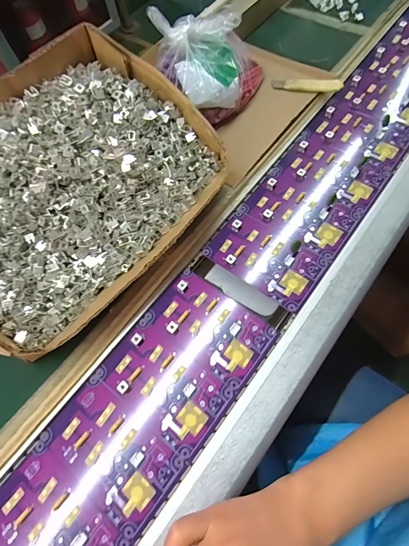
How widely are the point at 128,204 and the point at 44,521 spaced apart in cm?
34.3

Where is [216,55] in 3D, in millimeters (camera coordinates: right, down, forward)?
(17, -306, 451)

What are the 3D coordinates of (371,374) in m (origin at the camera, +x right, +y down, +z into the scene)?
(0.281, 0.170, 0.539)

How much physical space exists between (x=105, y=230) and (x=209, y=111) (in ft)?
0.780

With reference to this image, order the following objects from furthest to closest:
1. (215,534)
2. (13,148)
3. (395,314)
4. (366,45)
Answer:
(395,314), (366,45), (13,148), (215,534)

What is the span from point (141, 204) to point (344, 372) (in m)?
1.205

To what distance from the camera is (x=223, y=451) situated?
31.3 centimetres

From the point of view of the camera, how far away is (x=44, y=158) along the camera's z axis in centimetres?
38.2

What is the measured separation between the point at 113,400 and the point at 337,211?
1.194 feet

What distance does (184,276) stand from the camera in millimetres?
408

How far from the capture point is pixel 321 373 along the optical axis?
132.8 cm

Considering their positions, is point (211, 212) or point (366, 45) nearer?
point (211, 212)

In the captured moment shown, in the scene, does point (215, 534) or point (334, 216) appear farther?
point (334, 216)

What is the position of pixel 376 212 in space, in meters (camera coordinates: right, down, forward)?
(0.219, -0.076, 0.408)

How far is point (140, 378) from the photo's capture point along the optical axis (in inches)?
14.21

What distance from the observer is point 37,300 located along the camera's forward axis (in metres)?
0.363

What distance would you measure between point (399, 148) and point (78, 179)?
1.452 ft

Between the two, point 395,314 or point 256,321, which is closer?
point 256,321

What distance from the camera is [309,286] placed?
0.390 metres

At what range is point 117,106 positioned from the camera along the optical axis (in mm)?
410

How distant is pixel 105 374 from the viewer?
1.205 ft

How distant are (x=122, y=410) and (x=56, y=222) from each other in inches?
9.00

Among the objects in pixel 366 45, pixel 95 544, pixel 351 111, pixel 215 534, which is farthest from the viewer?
pixel 366 45
